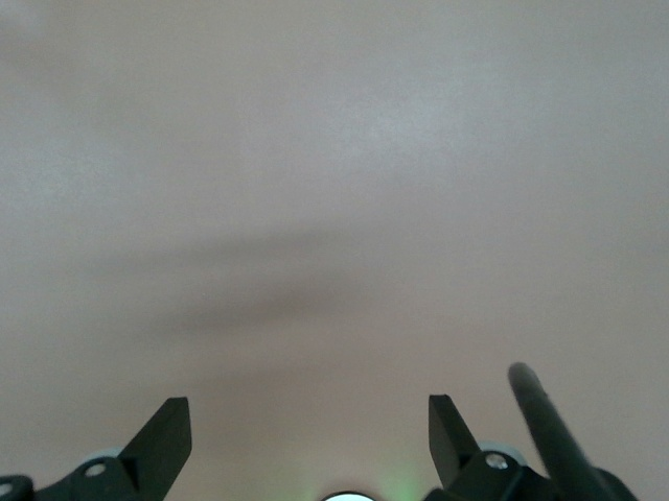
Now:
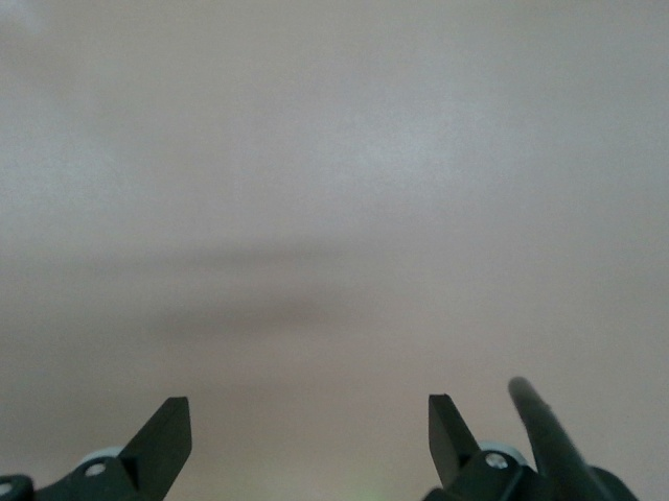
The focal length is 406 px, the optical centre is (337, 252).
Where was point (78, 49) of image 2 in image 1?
[76, 42]
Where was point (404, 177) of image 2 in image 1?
[417, 147]
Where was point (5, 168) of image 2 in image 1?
[16, 170]
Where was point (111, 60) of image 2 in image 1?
[110, 50]
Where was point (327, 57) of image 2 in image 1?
[330, 29]
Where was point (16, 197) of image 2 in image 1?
[30, 199]
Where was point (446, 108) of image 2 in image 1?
[457, 71]
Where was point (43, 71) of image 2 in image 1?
[43, 68]
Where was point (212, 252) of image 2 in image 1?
[229, 238]
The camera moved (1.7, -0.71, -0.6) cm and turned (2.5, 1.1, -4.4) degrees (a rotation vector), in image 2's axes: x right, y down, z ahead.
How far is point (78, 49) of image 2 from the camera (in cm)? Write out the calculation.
Match in image 1: (76, 42)
Lens distortion: small
With the camera's turn undone = (76, 42) rotated by (-2.5, -1.1, 4.4) degrees = (87, 42)
Shift in x = 87 − 78 = 9 px, too small to triangulate
Estimated depth ≈ 59.5 cm
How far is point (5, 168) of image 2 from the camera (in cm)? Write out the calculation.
Match in image 1: (16, 170)
Lens distortion: small
With the camera's turn undone = (16, 170) rotated by (-2.5, -1.1, 4.4) degrees = (13, 162)
Shift in x = 13 − 5 = 8 px, too small to triangulate
Estimated depth ≈ 61.9 cm
